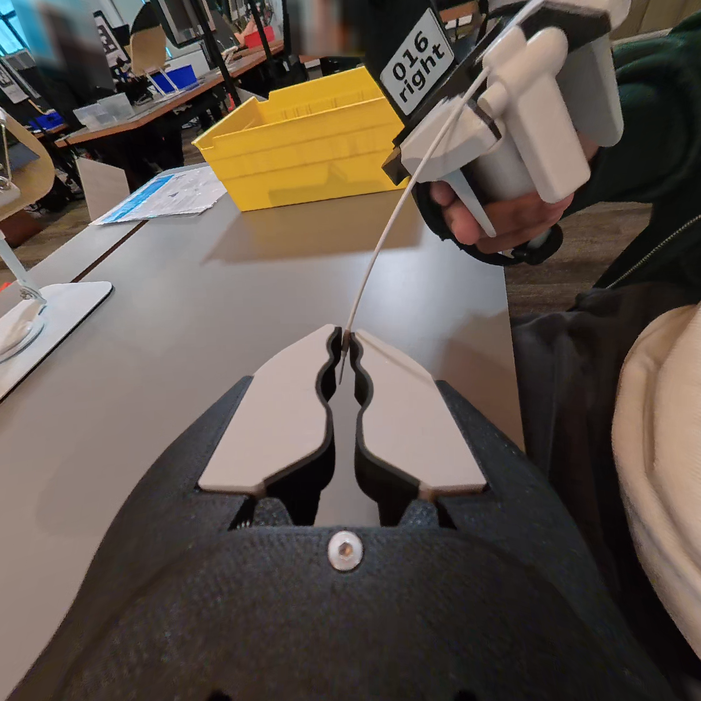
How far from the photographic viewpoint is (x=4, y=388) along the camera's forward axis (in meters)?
0.310

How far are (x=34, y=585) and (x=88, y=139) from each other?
2.639m

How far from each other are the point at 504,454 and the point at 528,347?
0.864ft

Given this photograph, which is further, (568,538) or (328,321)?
(328,321)

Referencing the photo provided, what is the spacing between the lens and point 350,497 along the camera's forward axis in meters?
0.172

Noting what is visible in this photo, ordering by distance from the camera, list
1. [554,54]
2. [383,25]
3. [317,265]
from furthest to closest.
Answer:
[317,265], [383,25], [554,54]

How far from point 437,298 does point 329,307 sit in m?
0.099

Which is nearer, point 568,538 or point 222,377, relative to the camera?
point 568,538

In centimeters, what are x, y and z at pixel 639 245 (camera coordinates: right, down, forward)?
(26.6, -9.6, 27.1)

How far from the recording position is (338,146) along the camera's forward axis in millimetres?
362

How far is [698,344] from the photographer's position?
0.180 meters

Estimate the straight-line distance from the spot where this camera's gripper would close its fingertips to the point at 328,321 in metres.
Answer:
0.128

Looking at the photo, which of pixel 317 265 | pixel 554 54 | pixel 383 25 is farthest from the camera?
pixel 317 265

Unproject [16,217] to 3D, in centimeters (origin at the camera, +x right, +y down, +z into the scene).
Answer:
(-353.4, -140.3, 311.0)

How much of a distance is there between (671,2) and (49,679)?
4.830m

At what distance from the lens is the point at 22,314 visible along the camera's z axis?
39.6 centimetres

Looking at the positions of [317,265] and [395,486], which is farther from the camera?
[317,265]

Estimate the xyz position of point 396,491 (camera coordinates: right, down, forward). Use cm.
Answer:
(1.1, 3.3, 6.9)

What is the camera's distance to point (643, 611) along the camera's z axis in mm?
170

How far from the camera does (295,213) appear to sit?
42.6cm

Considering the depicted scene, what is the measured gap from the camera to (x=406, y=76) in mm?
185

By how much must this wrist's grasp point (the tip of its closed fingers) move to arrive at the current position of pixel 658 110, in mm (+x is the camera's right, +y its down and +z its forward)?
(222, -162, 66)

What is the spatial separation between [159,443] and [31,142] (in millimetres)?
364

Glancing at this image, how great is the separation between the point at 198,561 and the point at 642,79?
1.212 feet

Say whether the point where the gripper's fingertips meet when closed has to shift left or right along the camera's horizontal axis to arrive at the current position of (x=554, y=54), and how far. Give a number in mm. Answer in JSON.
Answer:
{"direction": "right", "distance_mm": 56}

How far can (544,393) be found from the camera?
25.4cm

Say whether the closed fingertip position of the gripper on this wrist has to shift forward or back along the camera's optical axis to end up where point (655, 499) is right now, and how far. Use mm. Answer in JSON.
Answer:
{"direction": "forward", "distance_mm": 32}
